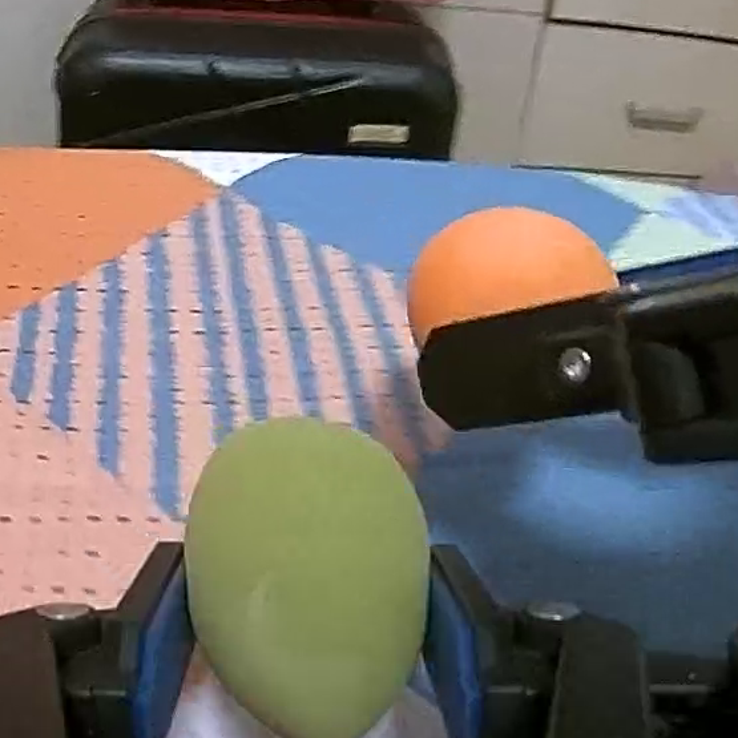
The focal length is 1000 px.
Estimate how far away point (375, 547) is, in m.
0.13
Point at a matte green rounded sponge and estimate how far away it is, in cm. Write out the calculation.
Location: (305, 532)
Endpoints: (188, 585), (427, 585)
Span in the image = 427 − 188 = 239 px
Actual span ≈ 3.4 cm
Depth = focal length × actual span / span in the image = 1000 × 3.4 / 239 = 14.2 cm
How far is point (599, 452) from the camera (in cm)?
24.7
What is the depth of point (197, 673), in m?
0.18
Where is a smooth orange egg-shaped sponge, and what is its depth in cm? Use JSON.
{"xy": [504, 255], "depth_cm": 18.3}
